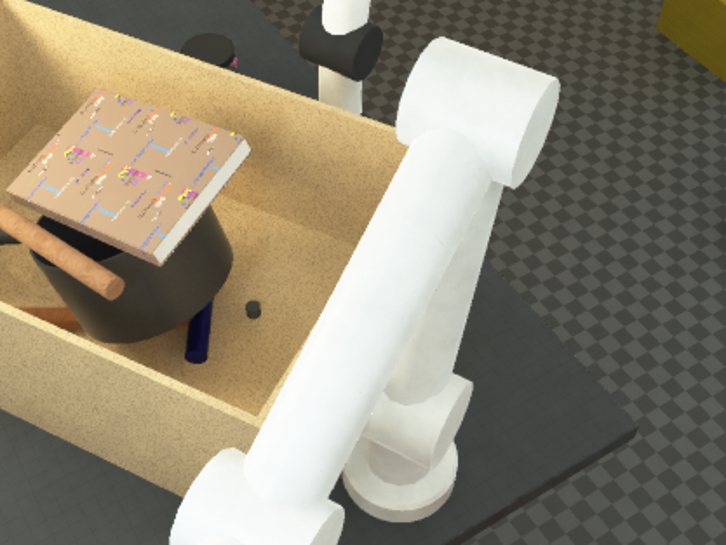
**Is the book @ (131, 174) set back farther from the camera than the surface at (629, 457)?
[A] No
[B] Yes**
[A]

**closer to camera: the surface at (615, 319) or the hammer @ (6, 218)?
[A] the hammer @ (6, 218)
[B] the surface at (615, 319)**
[A]

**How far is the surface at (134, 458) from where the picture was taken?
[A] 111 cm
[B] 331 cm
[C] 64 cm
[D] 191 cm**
[A]

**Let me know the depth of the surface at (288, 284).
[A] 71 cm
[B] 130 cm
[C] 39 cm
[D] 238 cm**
[B]

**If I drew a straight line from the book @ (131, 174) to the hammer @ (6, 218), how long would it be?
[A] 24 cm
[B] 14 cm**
[B]

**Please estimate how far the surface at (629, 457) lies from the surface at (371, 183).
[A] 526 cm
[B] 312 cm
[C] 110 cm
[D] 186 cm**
[C]

